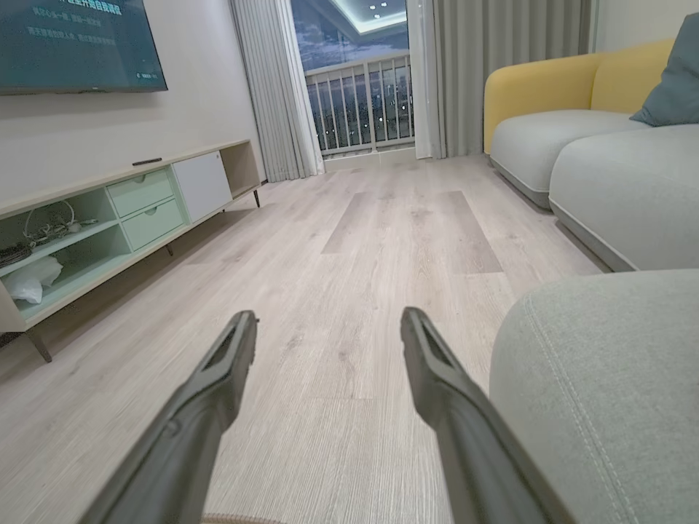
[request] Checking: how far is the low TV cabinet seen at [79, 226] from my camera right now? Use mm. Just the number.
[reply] 1313
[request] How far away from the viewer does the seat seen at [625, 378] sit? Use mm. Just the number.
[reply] 304
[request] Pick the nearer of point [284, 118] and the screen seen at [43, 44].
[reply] screen seen at [43, 44]
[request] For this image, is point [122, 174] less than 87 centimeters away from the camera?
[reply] no
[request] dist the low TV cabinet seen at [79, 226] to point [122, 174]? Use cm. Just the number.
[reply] 26.3
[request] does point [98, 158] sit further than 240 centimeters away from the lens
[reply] no
